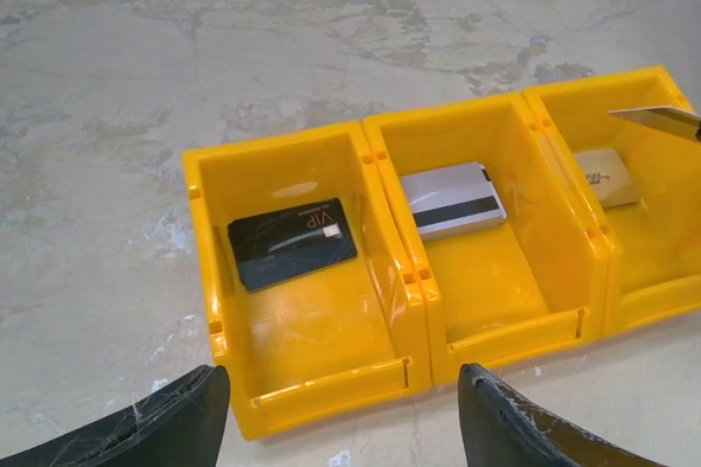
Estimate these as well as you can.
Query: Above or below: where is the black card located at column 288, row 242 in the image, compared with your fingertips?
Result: Above
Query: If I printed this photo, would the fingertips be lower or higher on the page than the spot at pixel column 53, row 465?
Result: Higher
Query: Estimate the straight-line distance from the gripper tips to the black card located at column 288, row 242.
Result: Approx. 24.8 cm
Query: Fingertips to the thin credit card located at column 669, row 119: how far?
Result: Approx. 26.6 cm
